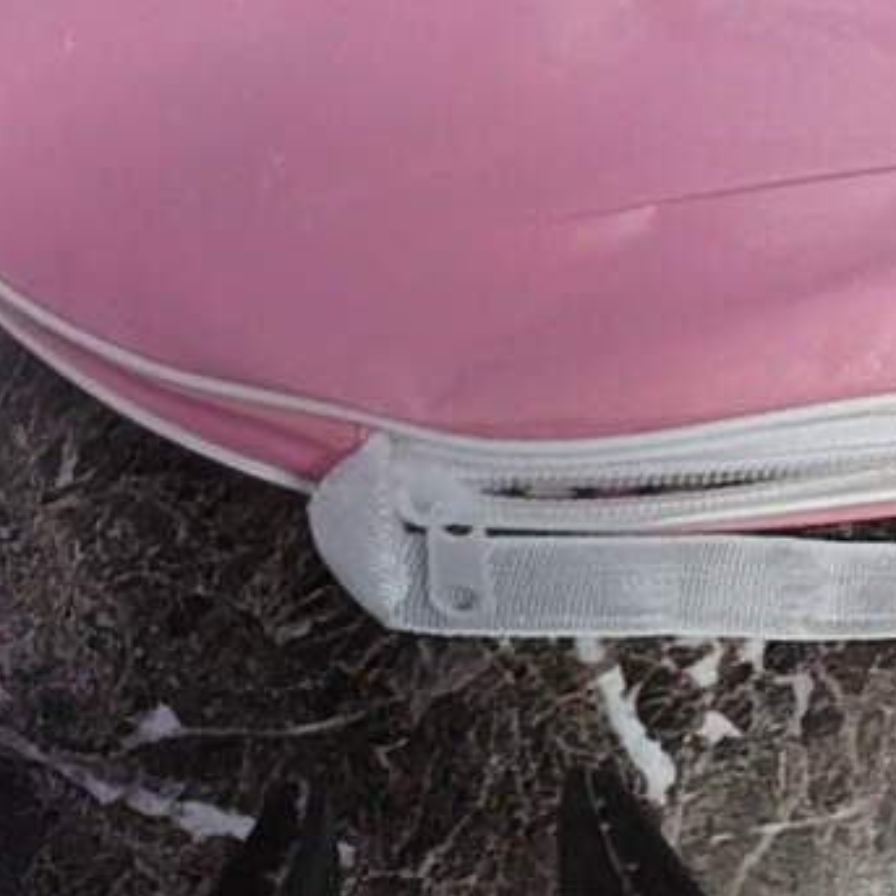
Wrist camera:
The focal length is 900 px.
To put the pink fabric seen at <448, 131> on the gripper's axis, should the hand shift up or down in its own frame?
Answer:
up
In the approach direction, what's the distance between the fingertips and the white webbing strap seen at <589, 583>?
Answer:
6.1 cm
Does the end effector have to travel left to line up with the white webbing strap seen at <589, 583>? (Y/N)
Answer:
N
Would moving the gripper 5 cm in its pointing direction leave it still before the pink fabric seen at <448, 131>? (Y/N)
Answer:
Y
